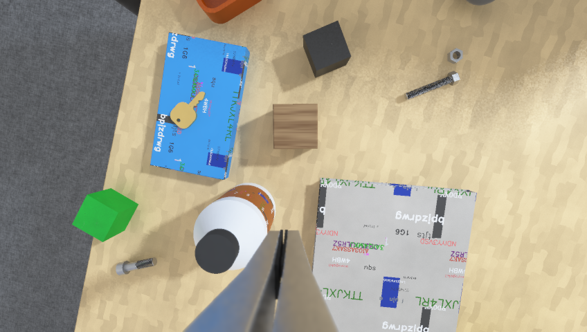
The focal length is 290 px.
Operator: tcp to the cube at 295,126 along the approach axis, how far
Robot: 14.8 cm
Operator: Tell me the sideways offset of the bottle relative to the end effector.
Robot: left by 4.3 cm
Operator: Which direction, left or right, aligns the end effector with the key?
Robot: left
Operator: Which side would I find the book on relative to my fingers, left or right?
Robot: right
